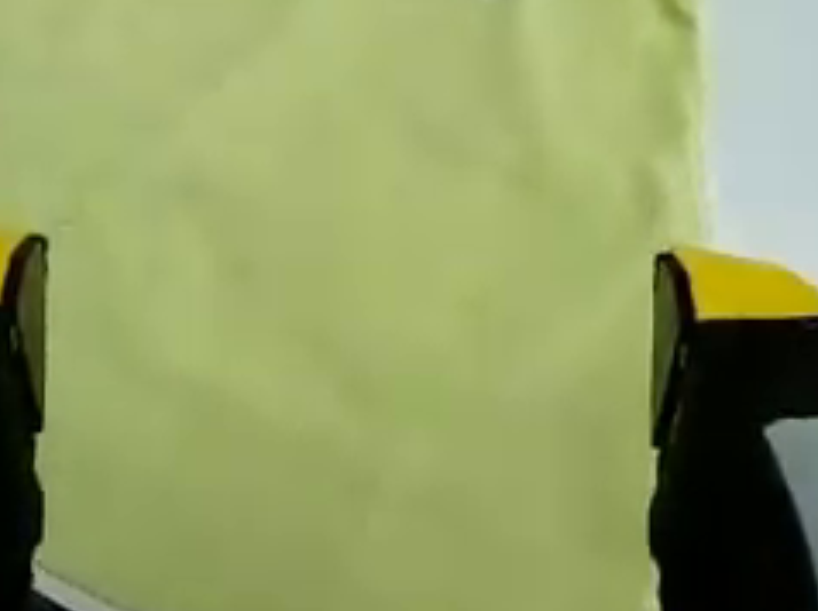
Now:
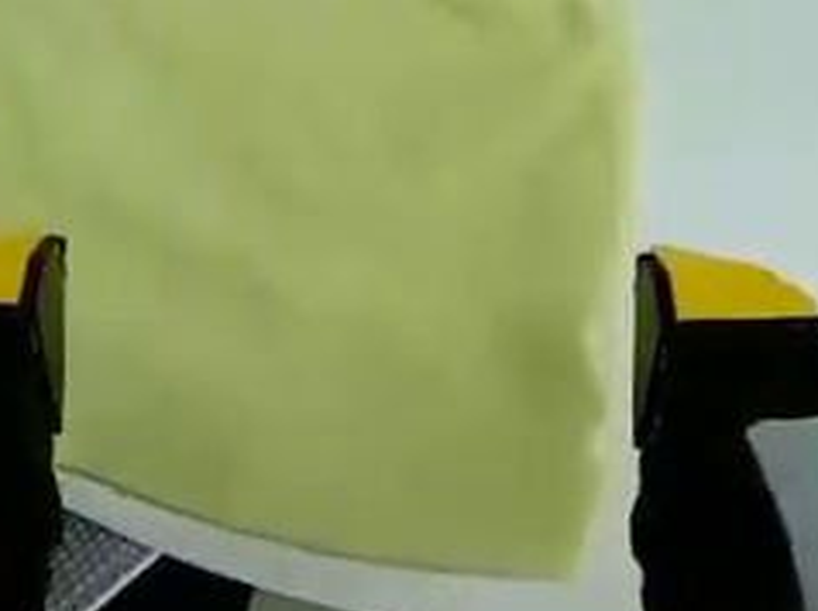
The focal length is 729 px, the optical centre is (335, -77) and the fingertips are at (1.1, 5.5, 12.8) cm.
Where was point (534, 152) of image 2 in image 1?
[607, 330]
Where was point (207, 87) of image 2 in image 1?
[287, 270]
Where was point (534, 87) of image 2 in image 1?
[608, 265]
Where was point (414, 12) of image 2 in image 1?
[488, 191]
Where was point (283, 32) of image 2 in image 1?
[361, 215]
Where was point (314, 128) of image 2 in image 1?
[393, 312]
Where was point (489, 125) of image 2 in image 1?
[564, 304]
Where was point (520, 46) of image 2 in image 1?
[594, 224]
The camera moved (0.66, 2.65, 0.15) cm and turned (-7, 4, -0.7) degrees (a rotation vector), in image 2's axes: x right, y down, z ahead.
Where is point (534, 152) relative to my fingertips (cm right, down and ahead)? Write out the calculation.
In image 1: (607, 330)
Lens distortion: too large to triangulate
Depth by eye ~ 16.0 cm
Right of the camera ~ 4.6 cm
Down from the camera ~ 5.4 cm
From the fingertips = (right, down, depth) - fingertips = (4.6, 5.4, 16.0) - (1.1, 5.5, 12.8) = (3.5, -0.1, 3.2) cm
Between the fingers? no
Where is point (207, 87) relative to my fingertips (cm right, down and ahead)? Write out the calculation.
In image 1: (287, 270)
Lens distortion: too large to triangulate
Depth by eye ~ 18.0 cm
Right of the camera ~ -3.2 cm
Down from the camera ~ 4.2 cm
From the fingertips = (right, down, depth) - fingertips = (-3.2, 4.2, 18.0) - (1.1, 5.5, 12.8) = (-4.3, -1.3, 5.2) cm
Between the fingers? no
